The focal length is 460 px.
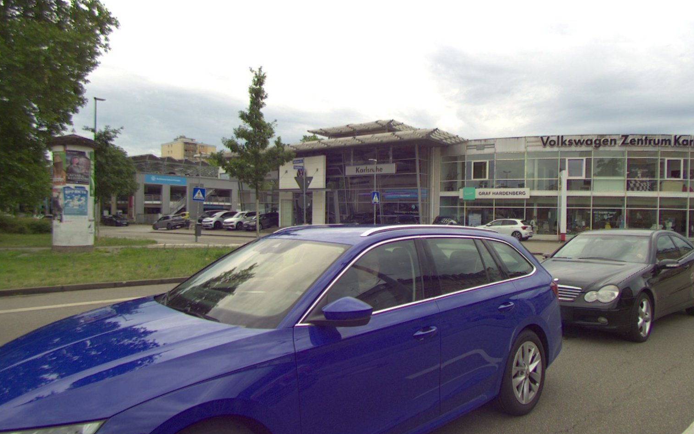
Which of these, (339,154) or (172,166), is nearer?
(339,154)

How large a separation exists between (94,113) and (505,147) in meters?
28.4

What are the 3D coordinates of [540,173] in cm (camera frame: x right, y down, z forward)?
(1435, -309, 3424)

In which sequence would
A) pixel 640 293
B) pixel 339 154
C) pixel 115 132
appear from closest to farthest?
pixel 640 293, pixel 115 132, pixel 339 154

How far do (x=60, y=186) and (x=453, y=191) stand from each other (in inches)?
1079

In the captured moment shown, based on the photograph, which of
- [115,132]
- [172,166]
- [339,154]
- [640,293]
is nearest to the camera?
[640,293]

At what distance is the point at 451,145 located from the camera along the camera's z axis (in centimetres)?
3632

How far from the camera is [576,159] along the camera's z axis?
3566 cm

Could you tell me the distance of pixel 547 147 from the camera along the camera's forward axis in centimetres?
3317

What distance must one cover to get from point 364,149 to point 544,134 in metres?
15.5

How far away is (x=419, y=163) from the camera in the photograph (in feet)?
117

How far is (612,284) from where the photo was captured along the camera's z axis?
19.4 ft

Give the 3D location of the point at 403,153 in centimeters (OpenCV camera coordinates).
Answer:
(545, -584, 4431)

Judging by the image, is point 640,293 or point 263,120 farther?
point 263,120

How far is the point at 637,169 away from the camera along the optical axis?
3278cm

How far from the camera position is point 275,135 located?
16.5m

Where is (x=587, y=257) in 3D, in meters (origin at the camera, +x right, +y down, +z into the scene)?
(3.61, 0.58, 6.96)

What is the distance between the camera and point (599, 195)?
108 feet

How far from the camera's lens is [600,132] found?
32.3 meters

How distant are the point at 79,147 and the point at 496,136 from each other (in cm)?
2780

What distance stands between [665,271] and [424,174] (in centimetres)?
3166

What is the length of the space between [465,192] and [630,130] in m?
11.7

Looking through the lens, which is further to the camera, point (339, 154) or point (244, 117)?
point (339, 154)
